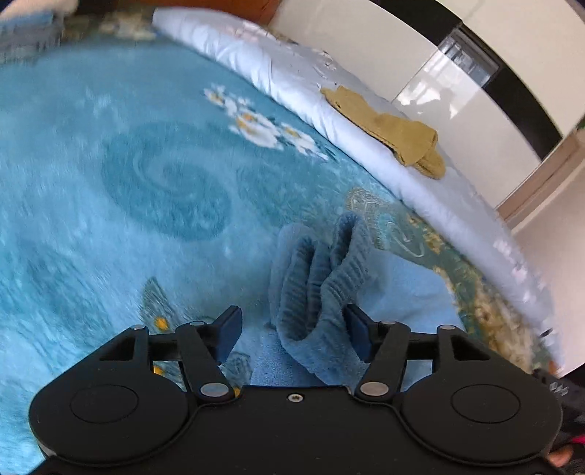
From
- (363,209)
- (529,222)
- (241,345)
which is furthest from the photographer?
(529,222)

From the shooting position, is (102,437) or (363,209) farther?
(363,209)

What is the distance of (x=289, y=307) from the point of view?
15.7 cm

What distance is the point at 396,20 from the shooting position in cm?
119.8

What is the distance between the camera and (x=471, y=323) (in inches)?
13.60

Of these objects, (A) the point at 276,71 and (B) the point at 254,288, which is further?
(A) the point at 276,71

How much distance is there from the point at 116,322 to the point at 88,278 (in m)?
0.032

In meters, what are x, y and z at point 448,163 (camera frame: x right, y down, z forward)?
(0.773, -0.413, 1.199)

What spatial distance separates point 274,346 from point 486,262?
0.528m

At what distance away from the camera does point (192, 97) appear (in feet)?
1.075

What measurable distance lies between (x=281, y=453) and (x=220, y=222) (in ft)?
0.618

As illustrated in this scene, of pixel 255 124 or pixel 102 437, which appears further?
pixel 255 124

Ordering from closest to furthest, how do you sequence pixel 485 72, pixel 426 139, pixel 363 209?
1. pixel 363 209
2. pixel 426 139
3. pixel 485 72

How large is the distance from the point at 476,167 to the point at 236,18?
162.5cm

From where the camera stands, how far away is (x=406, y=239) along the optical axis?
1.251ft

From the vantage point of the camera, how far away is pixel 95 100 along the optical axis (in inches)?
8.39

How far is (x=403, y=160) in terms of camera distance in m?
0.490

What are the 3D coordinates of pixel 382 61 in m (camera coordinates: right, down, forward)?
(0.545, -1.159, 1.390)

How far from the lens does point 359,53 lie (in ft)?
4.648

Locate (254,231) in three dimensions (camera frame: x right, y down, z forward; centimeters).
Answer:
(-3.5, -1.1, 22.6)

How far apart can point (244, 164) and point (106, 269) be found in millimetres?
191

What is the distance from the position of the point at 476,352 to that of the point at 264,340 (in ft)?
0.408

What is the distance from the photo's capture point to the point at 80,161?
162 mm
